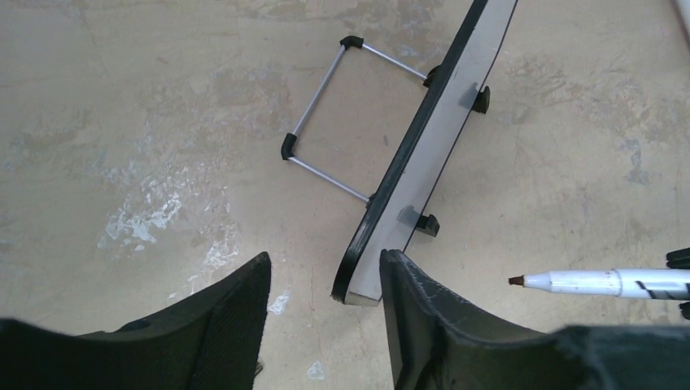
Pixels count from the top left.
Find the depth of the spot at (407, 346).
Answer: 108 millimeters.
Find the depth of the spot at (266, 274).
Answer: 132 millimeters.
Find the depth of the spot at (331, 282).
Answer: 335 millimeters.
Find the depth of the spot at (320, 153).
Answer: 354 millimeters.
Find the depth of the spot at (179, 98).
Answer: 343 millimeters.
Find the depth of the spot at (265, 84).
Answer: 357 millimeters.
